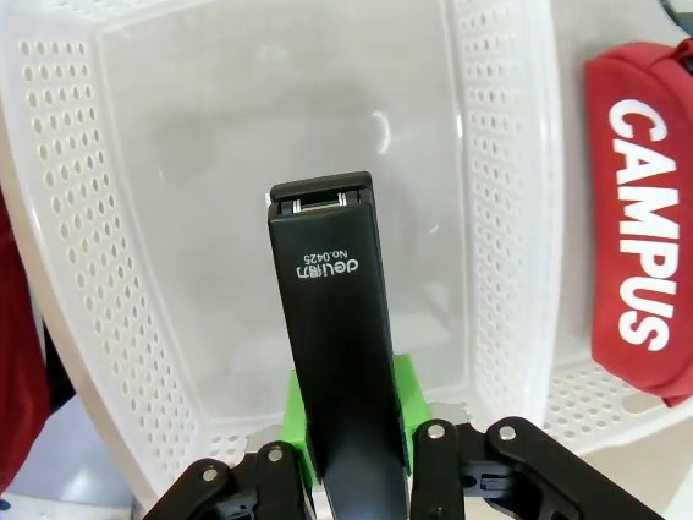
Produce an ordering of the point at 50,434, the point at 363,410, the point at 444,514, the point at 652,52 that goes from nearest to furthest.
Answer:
the point at 444,514 → the point at 363,410 → the point at 652,52 → the point at 50,434

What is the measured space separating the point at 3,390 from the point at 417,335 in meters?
0.326

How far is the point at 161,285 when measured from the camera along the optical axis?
24.1 cm

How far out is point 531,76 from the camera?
5.98 inches

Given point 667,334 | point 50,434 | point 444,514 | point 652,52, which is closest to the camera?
point 444,514

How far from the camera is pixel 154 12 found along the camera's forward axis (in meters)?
0.183

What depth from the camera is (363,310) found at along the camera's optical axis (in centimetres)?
11.4

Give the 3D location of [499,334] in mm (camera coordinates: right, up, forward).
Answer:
(83, -40, 230)

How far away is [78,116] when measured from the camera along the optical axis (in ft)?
0.601

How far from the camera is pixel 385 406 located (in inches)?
4.71

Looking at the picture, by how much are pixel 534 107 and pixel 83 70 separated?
0.210 meters

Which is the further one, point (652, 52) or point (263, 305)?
point (263, 305)

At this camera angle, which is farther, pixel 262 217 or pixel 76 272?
pixel 262 217

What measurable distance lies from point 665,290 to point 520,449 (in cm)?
18.8

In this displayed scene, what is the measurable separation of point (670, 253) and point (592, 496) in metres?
0.191

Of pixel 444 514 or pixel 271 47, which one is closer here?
pixel 444 514

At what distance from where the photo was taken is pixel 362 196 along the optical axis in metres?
0.113

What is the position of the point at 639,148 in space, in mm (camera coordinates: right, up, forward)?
(156, 59, 195)

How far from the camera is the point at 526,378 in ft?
0.682

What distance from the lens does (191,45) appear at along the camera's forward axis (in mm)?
195

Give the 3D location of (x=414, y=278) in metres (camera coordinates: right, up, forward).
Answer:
(0.039, -0.010, 0.252)

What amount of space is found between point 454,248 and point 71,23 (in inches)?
9.24

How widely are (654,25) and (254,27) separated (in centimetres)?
24.0
